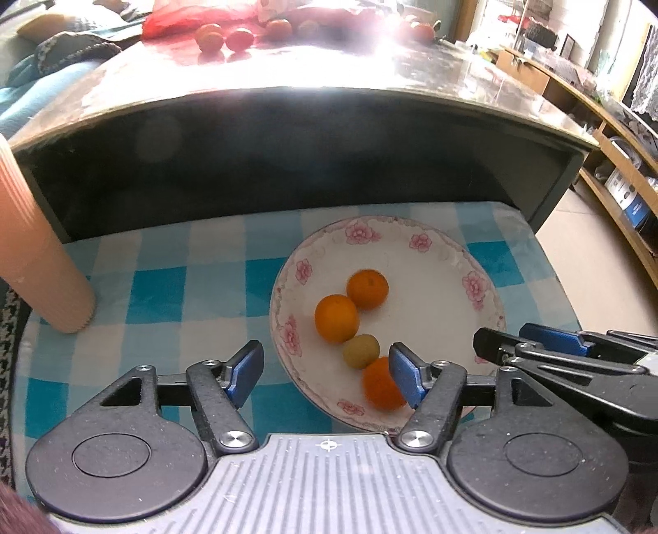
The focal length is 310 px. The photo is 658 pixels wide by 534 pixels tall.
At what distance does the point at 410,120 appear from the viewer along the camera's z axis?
0.742 feet

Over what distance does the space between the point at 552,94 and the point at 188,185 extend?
1.634m

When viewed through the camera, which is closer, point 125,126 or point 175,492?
point 175,492

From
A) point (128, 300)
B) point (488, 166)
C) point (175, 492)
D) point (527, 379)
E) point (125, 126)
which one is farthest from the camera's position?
point (488, 166)

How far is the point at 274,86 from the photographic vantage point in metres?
0.181

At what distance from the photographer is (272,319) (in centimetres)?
20.7

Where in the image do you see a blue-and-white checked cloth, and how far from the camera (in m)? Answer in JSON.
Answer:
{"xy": [165, 296], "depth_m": 0.245}

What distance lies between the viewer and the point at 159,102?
0.168 meters

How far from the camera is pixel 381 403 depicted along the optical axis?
0.610 feet

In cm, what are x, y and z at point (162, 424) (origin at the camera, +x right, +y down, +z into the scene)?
(-4.0, 3.5, 6.0)

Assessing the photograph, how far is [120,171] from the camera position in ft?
0.703

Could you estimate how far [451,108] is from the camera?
21.2 centimetres

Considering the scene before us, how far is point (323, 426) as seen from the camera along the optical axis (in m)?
0.201

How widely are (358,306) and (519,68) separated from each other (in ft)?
5.625

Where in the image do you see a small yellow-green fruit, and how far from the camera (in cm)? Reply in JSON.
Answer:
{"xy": [361, 351], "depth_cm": 20.4}

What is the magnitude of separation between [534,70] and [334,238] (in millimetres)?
1602

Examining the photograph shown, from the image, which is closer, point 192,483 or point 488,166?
point 192,483

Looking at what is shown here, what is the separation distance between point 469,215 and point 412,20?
0.423 metres

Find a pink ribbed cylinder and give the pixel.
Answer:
[37,255]

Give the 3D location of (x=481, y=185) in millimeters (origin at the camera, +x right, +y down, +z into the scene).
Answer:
(174, -106, 308)
